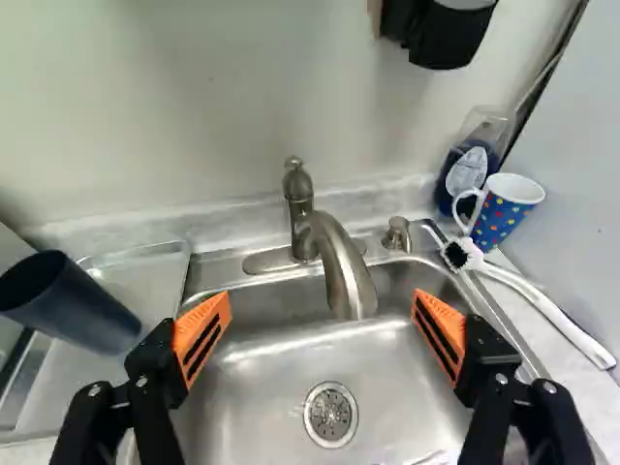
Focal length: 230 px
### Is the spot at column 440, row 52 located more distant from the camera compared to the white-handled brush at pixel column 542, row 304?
no

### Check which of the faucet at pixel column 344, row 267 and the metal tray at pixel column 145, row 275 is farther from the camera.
the metal tray

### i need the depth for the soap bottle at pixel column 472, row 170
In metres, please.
0.434 metres

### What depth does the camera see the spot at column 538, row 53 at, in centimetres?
39.0 centimetres

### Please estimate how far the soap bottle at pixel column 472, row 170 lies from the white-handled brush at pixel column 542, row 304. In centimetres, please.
26.4 centimetres

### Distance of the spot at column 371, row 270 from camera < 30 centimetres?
no

